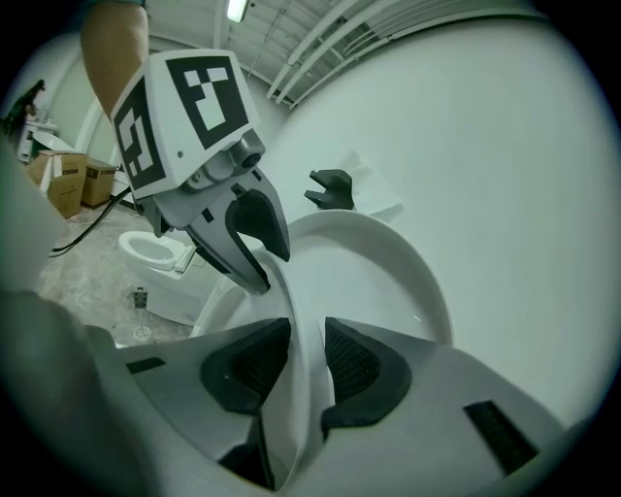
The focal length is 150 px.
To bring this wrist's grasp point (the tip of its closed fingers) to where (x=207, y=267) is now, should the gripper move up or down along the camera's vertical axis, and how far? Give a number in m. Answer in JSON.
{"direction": "down", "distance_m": 0.055}

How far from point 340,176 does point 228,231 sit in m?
0.33

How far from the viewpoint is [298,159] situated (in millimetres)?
857

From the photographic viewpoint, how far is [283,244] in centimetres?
17.2

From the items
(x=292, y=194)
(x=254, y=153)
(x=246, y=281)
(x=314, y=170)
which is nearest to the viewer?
(x=254, y=153)

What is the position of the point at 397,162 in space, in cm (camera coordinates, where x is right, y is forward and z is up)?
(23.1, 31.6, 21.8)

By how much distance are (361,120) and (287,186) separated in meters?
0.53

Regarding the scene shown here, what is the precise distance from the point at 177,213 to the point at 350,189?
1.236 feet

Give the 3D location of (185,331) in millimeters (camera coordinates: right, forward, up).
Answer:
(-800, 712, -554)

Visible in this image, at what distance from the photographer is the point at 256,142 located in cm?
9.7

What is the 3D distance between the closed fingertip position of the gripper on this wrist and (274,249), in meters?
0.09

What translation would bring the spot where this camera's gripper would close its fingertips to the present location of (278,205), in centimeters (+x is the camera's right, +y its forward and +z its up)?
(-2.8, 6.2, 10.2)

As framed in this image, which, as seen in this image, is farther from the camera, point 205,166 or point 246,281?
point 246,281

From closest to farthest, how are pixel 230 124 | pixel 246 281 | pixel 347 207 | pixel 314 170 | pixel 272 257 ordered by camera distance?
pixel 230 124 → pixel 246 281 → pixel 272 257 → pixel 347 207 → pixel 314 170

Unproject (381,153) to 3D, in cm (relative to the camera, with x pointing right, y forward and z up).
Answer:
(21.5, 36.1, 27.2)

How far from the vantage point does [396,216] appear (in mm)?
290

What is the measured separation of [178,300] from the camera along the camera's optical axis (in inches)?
26.81

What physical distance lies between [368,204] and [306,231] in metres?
0.20

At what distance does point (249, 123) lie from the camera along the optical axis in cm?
8.5

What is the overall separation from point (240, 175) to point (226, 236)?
5.5 cm

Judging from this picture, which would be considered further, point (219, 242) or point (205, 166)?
point (219, 242)

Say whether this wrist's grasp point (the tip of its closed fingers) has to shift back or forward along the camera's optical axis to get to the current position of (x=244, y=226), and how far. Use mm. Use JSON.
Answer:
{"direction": "forward", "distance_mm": 68}

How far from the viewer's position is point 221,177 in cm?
8.8

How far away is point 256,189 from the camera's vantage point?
13.9cm

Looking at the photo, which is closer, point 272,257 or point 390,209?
point 272,257

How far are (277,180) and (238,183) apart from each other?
103.3 cm

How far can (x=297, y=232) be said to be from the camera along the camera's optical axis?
0.759ft
